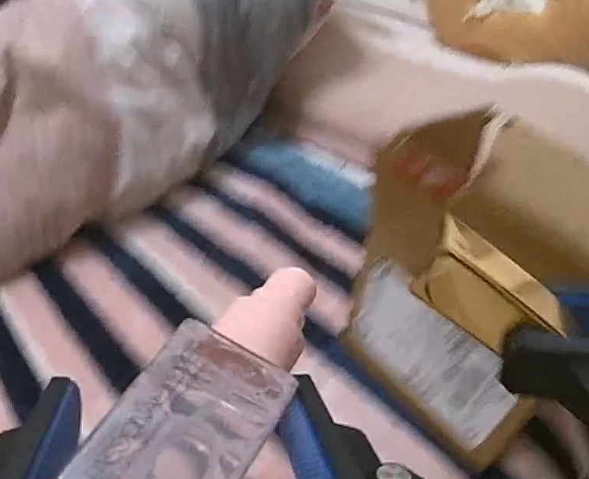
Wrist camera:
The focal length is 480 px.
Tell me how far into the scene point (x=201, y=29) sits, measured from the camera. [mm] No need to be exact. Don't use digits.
four hundred sixty-five millimetres
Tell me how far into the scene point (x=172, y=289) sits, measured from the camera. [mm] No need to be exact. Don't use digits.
three hundred ninety-five millimetres
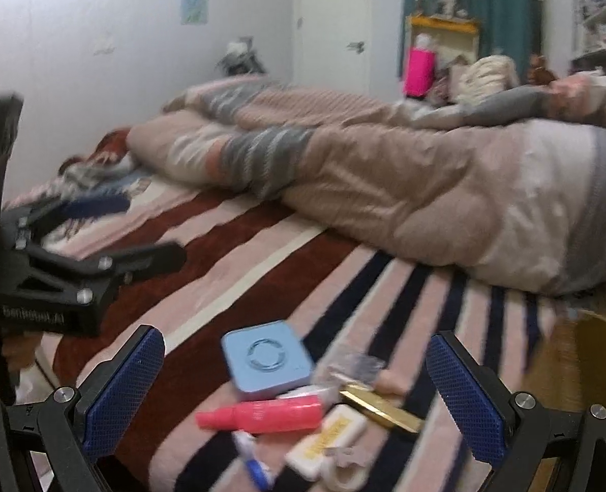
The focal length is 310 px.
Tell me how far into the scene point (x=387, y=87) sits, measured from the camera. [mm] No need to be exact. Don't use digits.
two thousand seven hundred forty-three millimetres
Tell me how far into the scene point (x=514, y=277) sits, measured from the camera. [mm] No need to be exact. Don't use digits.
four hundred six millimetres
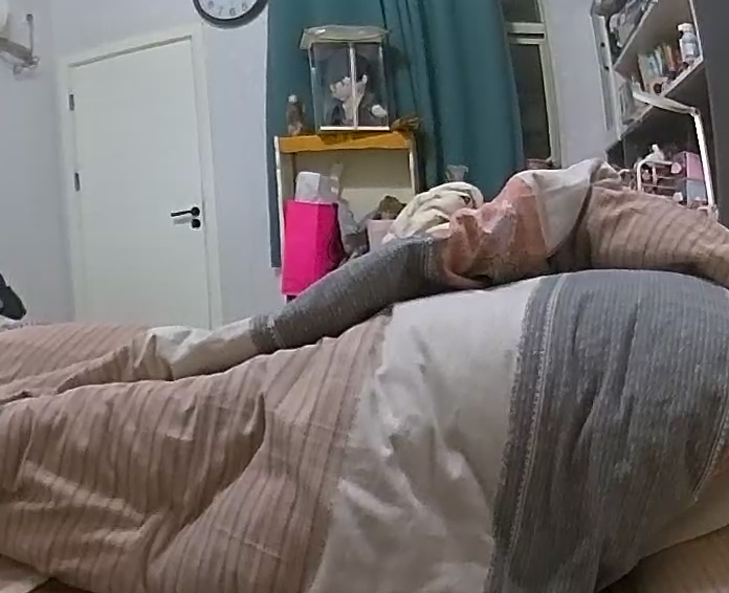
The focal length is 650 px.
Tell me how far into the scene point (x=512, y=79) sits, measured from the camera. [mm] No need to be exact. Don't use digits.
two thousand eight hundred sixty-four millimetres
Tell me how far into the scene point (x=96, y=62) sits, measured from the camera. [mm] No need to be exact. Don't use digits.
three thousand three hundred three millimetres
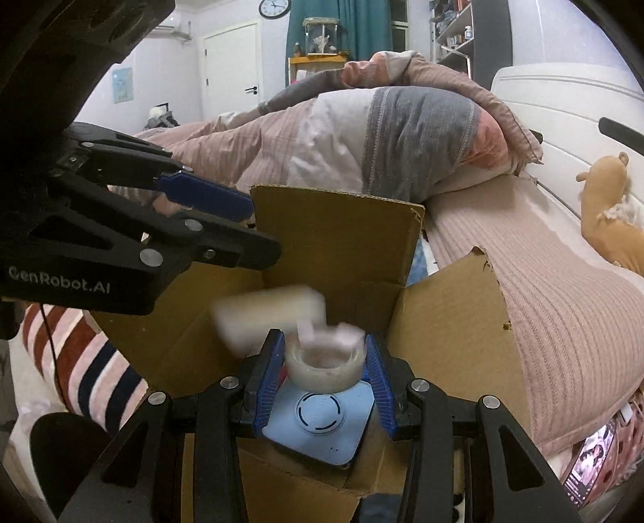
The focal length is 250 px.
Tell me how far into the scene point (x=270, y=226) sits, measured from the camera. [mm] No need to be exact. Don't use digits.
one hundred ninety-two millimetres
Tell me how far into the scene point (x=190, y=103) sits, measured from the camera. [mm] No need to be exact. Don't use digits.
two thousand three hundred eight millimetres
